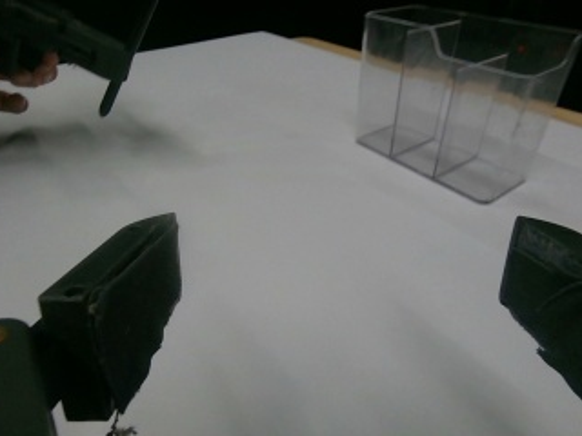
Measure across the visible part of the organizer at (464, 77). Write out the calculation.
Real span ≈ 13.3 cm
Edge pixels: (359, 89), (547, 119)
Span in pixels = sqrt((547 - 359)^2 + (119 - 89)^2) = 190 px
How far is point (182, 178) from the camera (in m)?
0.29
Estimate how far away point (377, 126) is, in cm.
31.4
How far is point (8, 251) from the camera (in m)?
0.23
